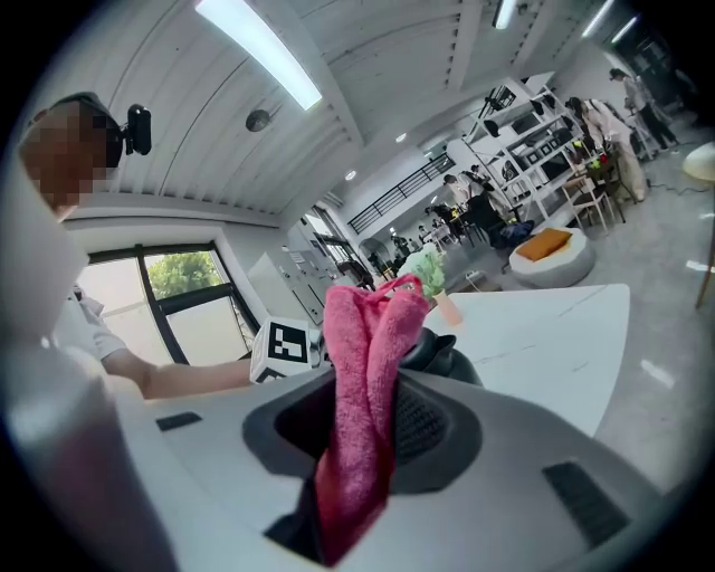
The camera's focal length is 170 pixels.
(1) i need the depth for the pink cloth seen at (361, 359)
Solution: 0.09 m
(2) i need the depth for the point at (296, 156)
Solution: 1.85 m
(3) i need the depth for the point at (210, 250)
Solution: 1.70 m
(4) i need the depth for the point at (322, 391)
Solution: 0.08 m
